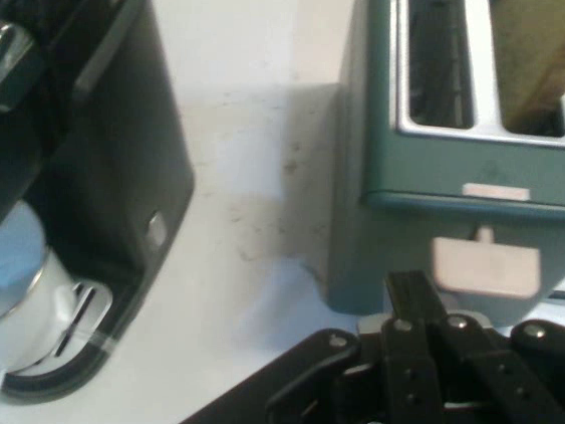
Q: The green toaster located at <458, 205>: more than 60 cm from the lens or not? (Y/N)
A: N
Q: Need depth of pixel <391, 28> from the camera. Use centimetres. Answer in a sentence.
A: Along the camera's viewing axis, pixel <391, 28> is 35.2 cm out.
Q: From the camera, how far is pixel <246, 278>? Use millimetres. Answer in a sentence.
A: The distance from the camera to pixel <246, 278> is 442 mm.
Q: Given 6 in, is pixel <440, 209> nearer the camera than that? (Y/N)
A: N
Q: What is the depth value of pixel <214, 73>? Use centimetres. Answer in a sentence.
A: Seen from the camera, pixel <214, 73> lies at a depth of 53.9 cm.
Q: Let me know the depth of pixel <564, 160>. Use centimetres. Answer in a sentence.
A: Pixel <564, 160> has a depth from the camera of 30.8 cm.
